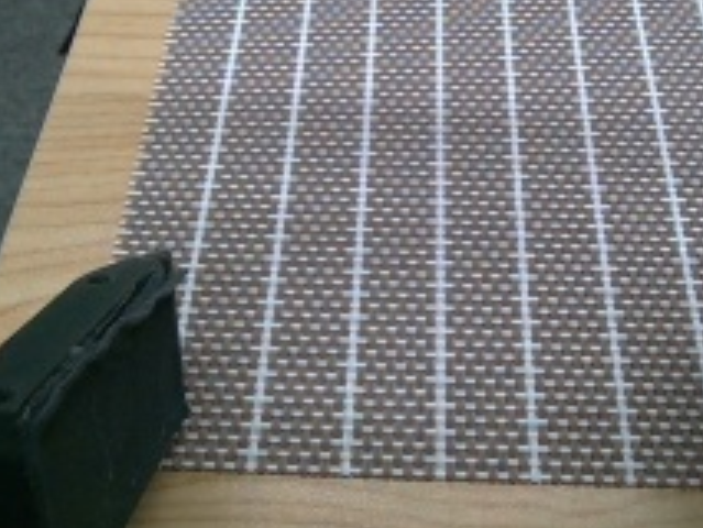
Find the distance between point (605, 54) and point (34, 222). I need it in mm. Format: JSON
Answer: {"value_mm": 104}
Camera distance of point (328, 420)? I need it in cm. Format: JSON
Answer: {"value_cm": 10.1}
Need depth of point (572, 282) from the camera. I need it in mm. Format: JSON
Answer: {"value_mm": 109}
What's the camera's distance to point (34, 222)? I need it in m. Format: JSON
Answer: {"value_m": 0.120}
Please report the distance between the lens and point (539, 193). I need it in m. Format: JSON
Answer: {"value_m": 0.117}
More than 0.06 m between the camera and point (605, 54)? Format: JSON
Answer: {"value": true}
